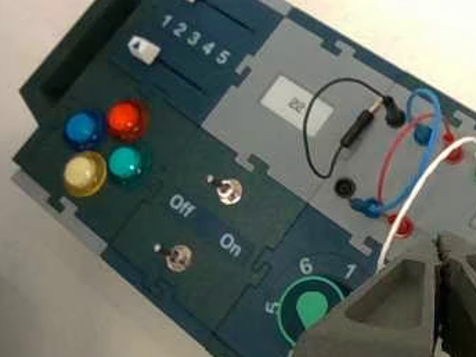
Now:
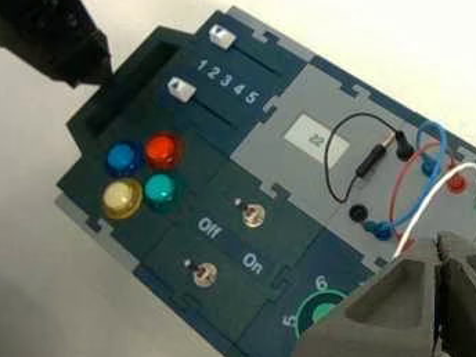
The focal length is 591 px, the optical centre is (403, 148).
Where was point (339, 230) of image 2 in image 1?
[324, 207]
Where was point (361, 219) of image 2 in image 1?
[348, 195]
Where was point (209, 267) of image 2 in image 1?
[183, 250]
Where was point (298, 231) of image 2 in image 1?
[279, 209]
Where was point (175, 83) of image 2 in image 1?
[136, 43]
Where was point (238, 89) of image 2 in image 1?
[208, 48]
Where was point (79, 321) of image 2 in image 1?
[52, 301]
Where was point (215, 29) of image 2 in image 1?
out of view
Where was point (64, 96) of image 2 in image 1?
[21, 55]
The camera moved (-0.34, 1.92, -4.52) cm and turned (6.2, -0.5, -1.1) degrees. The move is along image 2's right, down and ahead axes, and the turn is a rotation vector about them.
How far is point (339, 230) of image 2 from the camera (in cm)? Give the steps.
Match in image 1: (324, 207)
Lens distortion: small
Without the rotation = (324, 207) rotated by (-6.2, 0.5, 1.1) degrees = (326, 271)
Shift in y = 271 - 230 = 41 px
Pixels from centre = 271 - 148 = 123 px
Depth = (focal length * move down - pixels from centre * move ahead) / shift = (591 * 1.92 - 123 * (-4.52)) / 41 = (1134.72 - (-555.96)) / 41 = 1690.68 / 41 = 41.2 cm
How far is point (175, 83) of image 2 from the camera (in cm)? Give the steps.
Match in image 1: (136, 43)
Lens distortion: small
Without the rotation = (136, 43) rotated by (-6.2, 0.5, 1.1) degrees = (147, 103)
Shift in x = 147 - 175 = -28 px
Pixels from centre = 147 - 403 = -256 px
Depth = (focal length * move right - pixels from centre * move ahead) / shift = (591 * (-0.34) - (-256) * (-4.52)) / (-28) = (-200.94 - 1157.12) / (-28) = -1358.06 / (-28) = 48.5 cm
